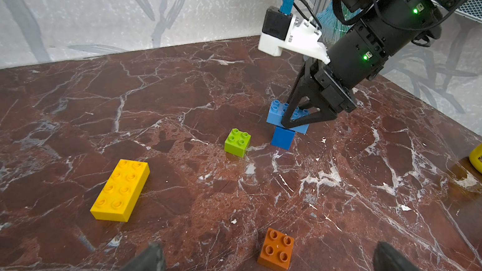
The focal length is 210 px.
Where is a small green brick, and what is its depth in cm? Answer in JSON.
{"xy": [239, 138], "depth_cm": 32.3}
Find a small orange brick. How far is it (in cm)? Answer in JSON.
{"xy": [278, 244], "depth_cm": 23.3}
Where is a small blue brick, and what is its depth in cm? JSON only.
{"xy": [278, 107], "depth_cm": 33.1}
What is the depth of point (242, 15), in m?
0.626
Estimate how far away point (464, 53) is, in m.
0.575
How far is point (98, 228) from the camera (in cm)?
22.2
